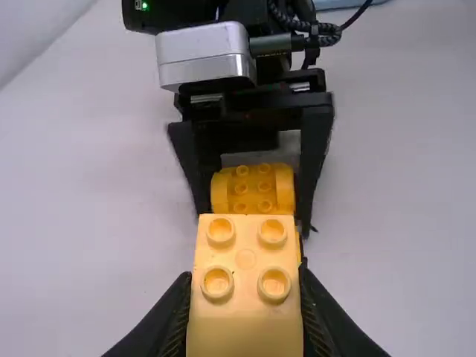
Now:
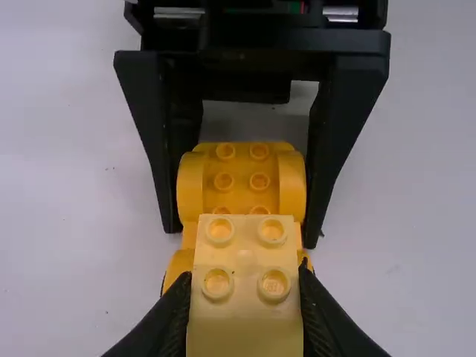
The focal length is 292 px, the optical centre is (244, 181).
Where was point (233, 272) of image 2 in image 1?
moved
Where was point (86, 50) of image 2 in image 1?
[133, 128]
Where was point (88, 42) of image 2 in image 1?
[135, 123]
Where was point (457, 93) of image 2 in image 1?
[399, 130]
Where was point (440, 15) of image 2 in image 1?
[386, 80]
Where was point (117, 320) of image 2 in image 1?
[150, 300]
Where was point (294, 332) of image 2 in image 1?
moved
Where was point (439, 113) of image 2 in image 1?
[386, 145]
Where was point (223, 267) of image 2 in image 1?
moved
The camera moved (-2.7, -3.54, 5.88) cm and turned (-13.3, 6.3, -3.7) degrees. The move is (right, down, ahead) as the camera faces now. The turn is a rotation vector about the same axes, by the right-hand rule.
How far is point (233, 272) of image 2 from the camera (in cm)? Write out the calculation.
In image 1: it moved, so can't triangulate
Depth by eye ~ 9.0 cm
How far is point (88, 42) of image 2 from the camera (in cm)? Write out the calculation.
In image 1: (135, 123)
Lens distortion: small
Without the rotation = (135, 123) rotated by (13.3, -6.3, 3.7) degrees = (92, 33)
Disparity in y = 33 - 42 = -9 px, too small to triangulate
Depth by eye ~ 21.6 cm
